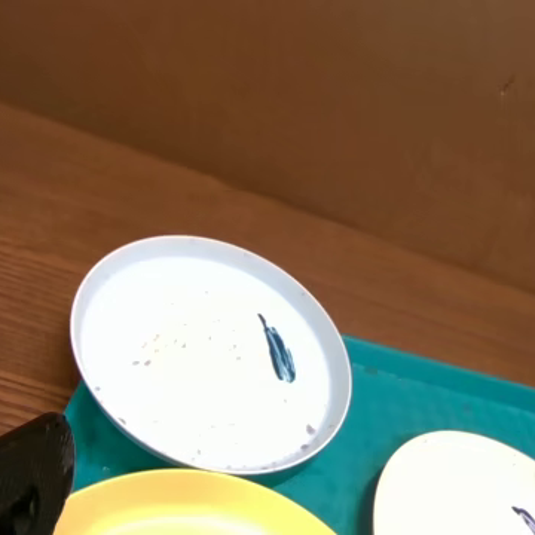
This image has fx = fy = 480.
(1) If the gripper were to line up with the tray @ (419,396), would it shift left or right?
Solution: I'm going with right.
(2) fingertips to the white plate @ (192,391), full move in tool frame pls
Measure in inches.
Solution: You'd move 2.7 in left, 4.8 in down and 6.1 in forward.
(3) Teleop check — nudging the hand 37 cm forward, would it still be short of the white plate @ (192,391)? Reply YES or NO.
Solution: NO
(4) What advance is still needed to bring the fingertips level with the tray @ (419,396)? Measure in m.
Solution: Close to 0.231 m.
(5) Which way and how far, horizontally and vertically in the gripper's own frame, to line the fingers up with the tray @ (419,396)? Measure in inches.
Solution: The sideways and vertical offset from the gripper's axis to the tray @ (419,396) is 3.5 in right and 7.4 in down.
